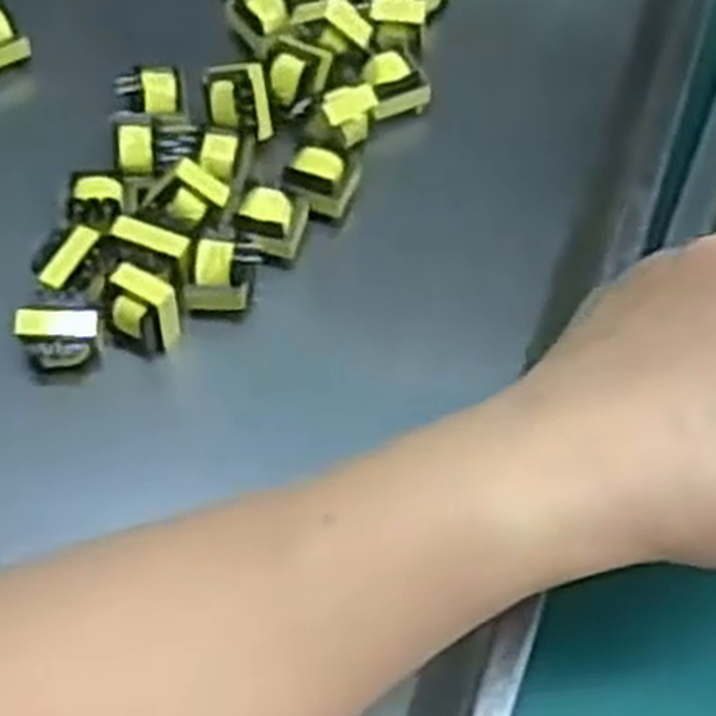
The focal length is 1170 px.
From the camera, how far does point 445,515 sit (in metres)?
0.247

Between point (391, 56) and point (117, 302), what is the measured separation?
136 mm

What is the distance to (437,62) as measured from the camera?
0.448 meters

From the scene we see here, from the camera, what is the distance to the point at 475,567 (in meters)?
0.246

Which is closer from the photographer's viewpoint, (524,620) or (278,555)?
(278,555)

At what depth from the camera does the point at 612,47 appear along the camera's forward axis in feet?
1.446

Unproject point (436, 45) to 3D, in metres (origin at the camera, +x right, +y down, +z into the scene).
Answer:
(0.028, -0.115, 0.452)

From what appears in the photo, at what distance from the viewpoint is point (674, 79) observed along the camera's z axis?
0.420 meters

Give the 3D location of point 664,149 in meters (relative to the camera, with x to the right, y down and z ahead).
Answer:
(0.097, -0.066, 0.397)

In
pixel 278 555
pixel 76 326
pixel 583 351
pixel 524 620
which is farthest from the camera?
pixel 76 326

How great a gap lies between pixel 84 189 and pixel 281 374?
8.9cm

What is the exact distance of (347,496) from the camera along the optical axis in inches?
9.69

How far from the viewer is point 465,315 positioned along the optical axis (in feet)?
1.241

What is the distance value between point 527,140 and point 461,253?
0.055 m

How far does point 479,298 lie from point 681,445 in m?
0.138

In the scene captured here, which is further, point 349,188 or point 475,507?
point 349,188

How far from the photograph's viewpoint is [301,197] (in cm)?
38.6

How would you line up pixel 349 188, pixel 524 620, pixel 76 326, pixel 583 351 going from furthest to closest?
1. pixel 349 188
2. pixel 76 326
3. pixel 524 620
4. pixel 583 351

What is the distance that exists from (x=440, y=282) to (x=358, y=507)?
153 mm

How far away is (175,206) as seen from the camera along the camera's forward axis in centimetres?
37.2

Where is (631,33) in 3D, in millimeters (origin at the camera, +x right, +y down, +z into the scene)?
(96, -115, 442)

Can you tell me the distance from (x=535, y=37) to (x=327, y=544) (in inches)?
10.58

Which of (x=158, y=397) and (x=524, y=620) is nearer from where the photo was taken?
(x=524, y=620)
